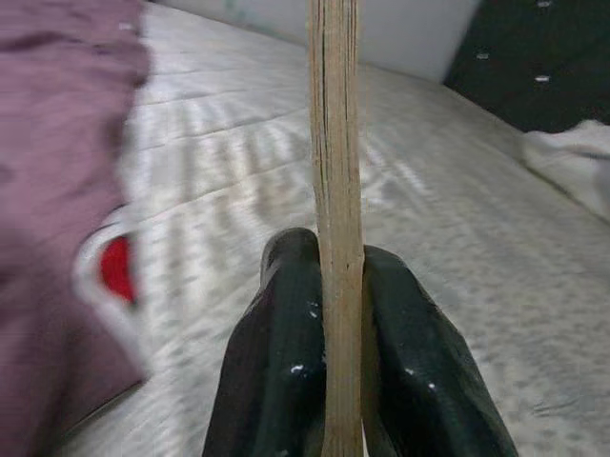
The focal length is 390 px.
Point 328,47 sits 73 millimetres from the camera.
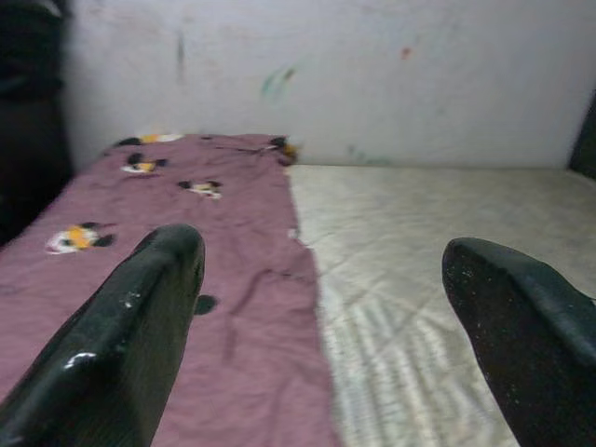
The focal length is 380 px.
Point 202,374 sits 506 millimetres from the camera.
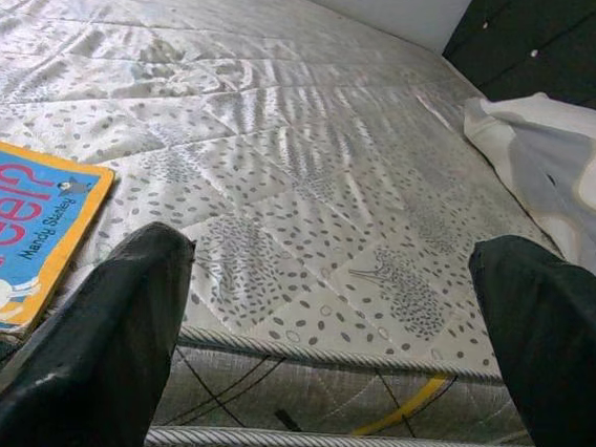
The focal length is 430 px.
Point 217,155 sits 448 millimetres from the camera.
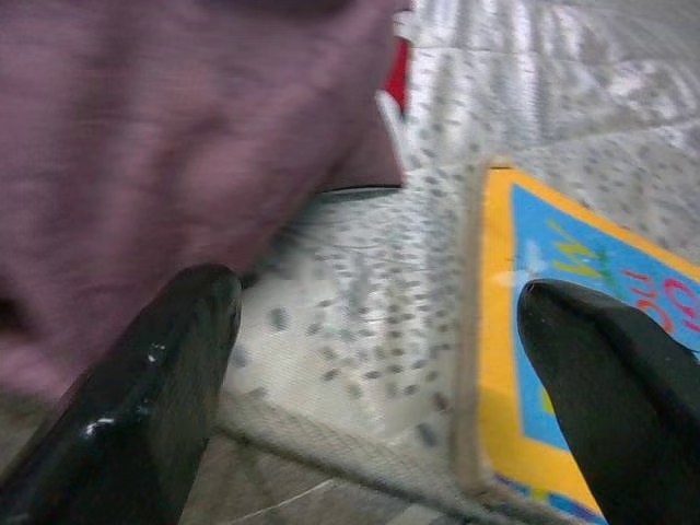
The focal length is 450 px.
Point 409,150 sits 222 millimetres from the camera.
